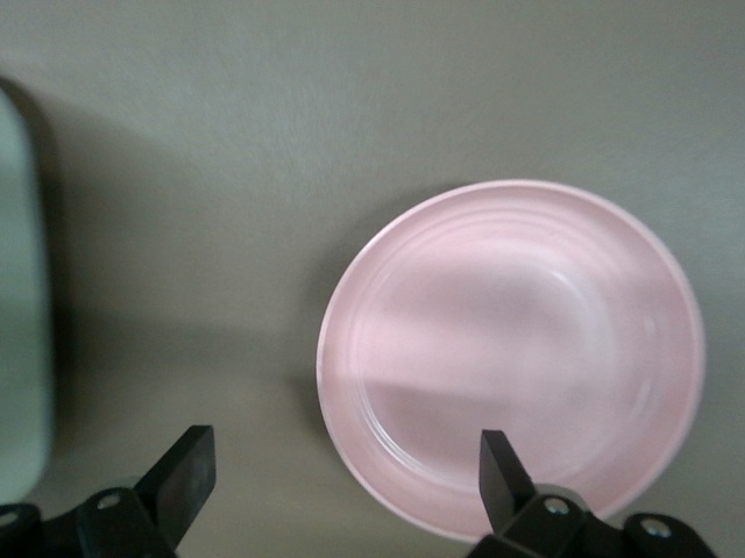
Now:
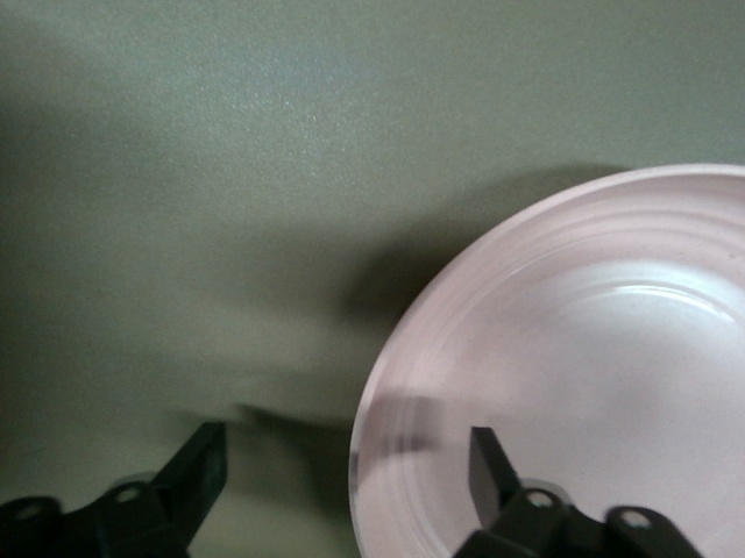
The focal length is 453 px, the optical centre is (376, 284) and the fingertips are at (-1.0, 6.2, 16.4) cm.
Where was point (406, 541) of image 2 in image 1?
[368, 441]
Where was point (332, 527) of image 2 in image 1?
[321, 440]
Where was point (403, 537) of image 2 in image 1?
[366, 439]
